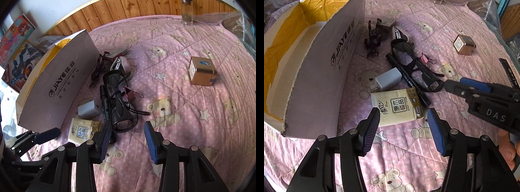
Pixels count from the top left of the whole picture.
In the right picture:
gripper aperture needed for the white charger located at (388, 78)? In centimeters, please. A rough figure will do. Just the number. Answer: 3
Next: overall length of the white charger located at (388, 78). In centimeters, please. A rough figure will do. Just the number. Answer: 6
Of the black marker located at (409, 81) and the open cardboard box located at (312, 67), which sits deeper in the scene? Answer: black marker
